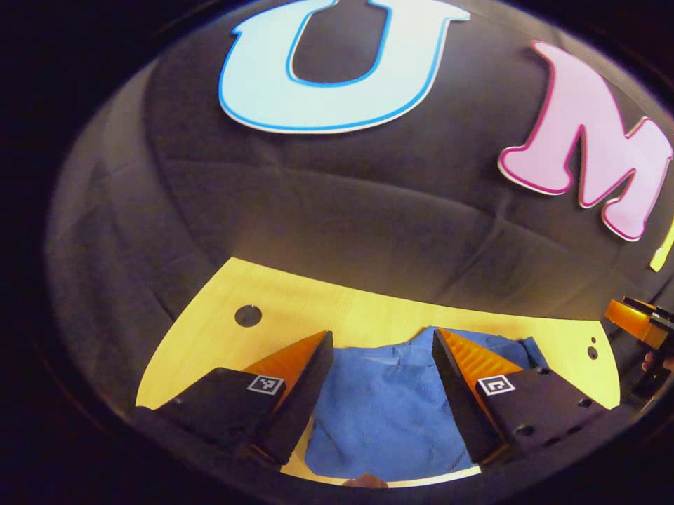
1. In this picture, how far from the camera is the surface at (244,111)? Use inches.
Approximately 7.1 in.
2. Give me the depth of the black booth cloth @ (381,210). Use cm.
Approximately 24.6 cm.
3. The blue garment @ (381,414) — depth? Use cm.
Approximately 22.3 cm.
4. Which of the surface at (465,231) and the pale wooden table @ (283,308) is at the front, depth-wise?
The surface at (465,231).
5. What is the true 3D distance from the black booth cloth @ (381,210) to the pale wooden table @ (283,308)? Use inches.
Approximately 9.5 in.
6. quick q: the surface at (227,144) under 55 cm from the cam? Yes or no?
Yes.
